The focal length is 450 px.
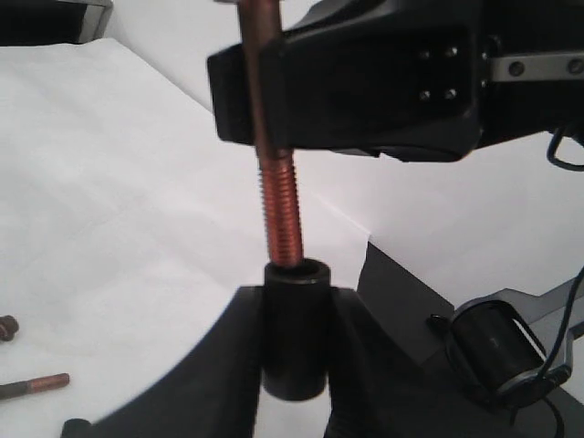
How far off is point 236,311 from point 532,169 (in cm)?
64.7

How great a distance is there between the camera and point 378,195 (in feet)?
2.398

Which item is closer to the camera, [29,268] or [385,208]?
[29,268]

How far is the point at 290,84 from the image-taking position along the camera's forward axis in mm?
106

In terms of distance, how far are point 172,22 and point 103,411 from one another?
61.4 cm

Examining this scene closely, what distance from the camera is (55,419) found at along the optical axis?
30.1 centimetres

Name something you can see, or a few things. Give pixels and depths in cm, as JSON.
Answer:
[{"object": "black sleeve", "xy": [294, 329], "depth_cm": 10.4}]

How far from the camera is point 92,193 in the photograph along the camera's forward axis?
0.476 metres

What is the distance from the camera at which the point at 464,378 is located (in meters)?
0.424

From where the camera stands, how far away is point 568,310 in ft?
1.244

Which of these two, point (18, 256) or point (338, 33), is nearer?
point (338, 33)

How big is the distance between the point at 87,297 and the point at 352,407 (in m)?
0.353

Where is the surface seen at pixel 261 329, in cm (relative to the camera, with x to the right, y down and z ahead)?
(-0.7, 3.0, 10.3)

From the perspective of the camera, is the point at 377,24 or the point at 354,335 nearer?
the point at 354,335

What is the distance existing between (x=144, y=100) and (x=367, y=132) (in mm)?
631

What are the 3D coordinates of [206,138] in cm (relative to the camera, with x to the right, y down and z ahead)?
(-13.5, -9.6, 70.5)

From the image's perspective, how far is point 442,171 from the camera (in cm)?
68.2

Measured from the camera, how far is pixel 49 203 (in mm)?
435
